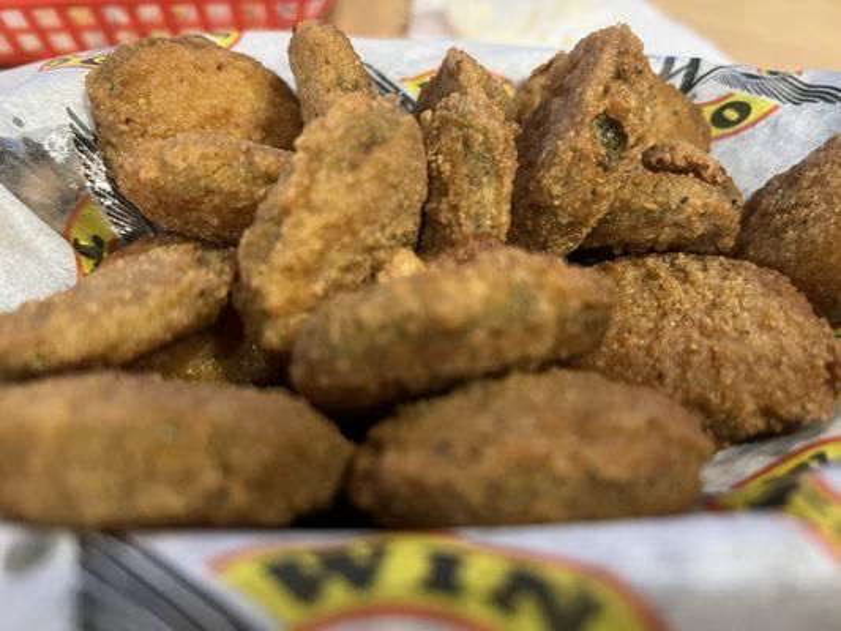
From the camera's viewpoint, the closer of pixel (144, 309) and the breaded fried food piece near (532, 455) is the breaded fried food piece near (532, 455).
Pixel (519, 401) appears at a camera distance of 15.2 cm.
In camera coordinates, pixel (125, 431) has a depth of 14.1 cm.
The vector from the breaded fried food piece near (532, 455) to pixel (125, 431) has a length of 4.7 cm.
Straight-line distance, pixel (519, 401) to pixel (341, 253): 3.8 cm.
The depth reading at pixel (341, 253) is 17.5 cm.
